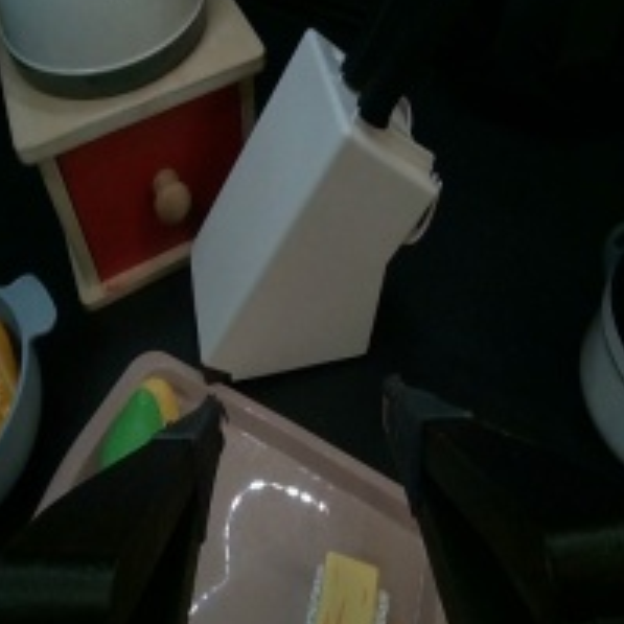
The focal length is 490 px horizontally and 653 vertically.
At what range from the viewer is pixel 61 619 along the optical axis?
0.066 m

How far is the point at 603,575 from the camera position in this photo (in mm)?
72

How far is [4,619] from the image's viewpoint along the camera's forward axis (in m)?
0.066

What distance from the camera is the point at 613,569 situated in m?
0.072

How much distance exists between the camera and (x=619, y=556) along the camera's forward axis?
73 millimetres

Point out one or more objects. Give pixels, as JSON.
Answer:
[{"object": "white knife block", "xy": [302, 199]}, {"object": "red-drawered grinder", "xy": [123, 105]}, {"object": "pink tray", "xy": [409, 575]}]

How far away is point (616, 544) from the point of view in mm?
74
